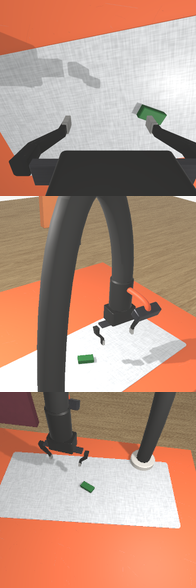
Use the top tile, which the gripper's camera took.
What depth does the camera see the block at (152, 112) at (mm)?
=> 209 mm
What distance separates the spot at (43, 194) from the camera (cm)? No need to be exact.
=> 33 cm
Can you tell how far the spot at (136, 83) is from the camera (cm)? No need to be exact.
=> 21 cm
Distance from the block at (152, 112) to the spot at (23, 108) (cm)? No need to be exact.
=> 23 cm
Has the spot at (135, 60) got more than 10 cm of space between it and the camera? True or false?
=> True
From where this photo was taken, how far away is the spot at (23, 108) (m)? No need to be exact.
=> 0.23 m
